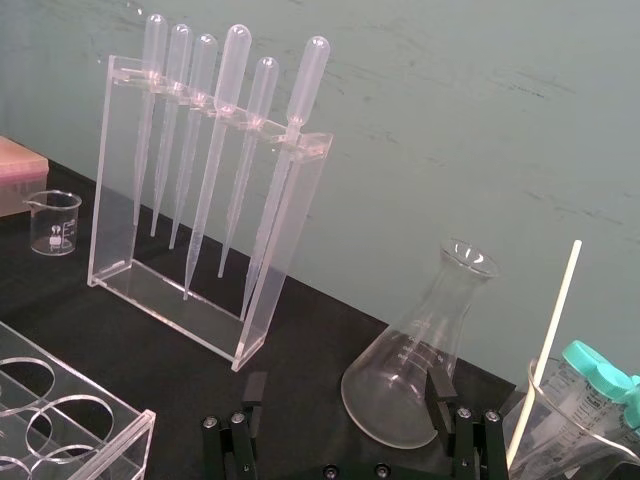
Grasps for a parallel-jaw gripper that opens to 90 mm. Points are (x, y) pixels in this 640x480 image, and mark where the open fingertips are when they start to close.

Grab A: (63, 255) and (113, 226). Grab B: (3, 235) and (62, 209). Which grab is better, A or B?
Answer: B

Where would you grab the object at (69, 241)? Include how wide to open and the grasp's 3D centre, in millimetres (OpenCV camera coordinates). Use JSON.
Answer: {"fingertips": [[10, 226], [92, 229]], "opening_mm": 63, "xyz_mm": [-250, -17, 361]}

